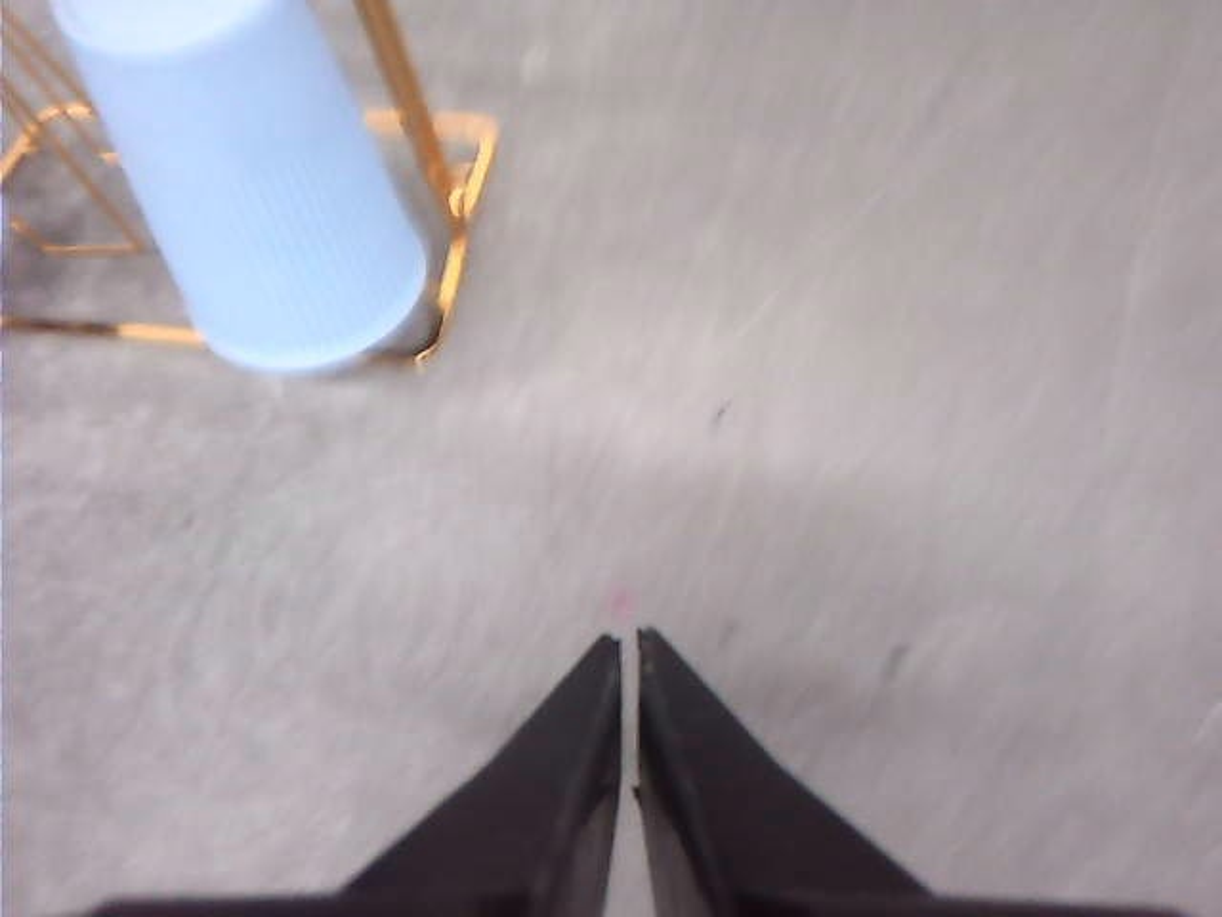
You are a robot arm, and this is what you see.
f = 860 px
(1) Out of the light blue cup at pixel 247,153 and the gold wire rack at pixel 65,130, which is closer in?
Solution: light blue cup
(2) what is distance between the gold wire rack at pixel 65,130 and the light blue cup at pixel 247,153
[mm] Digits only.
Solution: 261
